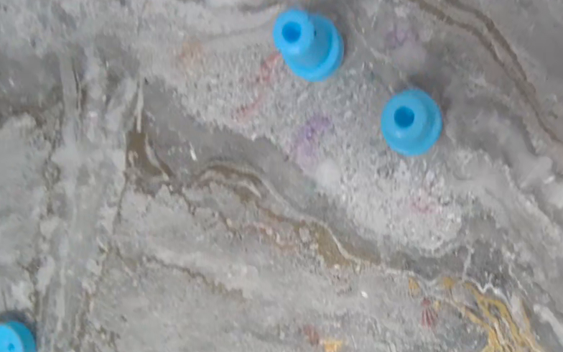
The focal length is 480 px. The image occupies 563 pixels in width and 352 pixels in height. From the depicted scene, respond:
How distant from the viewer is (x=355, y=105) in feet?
0.717

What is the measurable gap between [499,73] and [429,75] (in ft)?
0.101

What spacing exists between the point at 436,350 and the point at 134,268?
0.150 m

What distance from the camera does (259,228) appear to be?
0.235m

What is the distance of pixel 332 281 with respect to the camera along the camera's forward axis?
0.731 feet

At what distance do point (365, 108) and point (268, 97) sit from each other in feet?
0.149

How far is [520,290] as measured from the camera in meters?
0.192

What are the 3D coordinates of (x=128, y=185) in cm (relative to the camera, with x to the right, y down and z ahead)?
(-7.0, 0.5, 25.9)

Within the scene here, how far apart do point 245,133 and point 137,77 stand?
0.060 meters

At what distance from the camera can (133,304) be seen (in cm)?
25.9

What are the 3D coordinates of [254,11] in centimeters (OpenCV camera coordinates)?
(-1.0, -7.0, 23.6)

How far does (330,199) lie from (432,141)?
5.5 centimetres

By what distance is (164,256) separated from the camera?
0.829ft

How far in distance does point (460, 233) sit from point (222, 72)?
13.0 centimetres

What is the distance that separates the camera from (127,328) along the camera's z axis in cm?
26.0

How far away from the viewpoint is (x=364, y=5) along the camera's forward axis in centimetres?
21.7

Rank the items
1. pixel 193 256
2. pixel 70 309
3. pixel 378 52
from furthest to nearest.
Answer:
pixel 70 309, pixel 193 256, pixel 378 52

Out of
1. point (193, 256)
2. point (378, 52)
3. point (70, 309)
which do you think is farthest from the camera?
point (70, 309)

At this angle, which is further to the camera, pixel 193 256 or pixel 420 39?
pixel 193 256

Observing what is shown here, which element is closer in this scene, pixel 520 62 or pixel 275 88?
pixel 520 62

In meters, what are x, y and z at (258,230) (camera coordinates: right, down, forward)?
(-0.009, 0.024, 0.236)

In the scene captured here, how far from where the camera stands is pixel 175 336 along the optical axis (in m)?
0.251
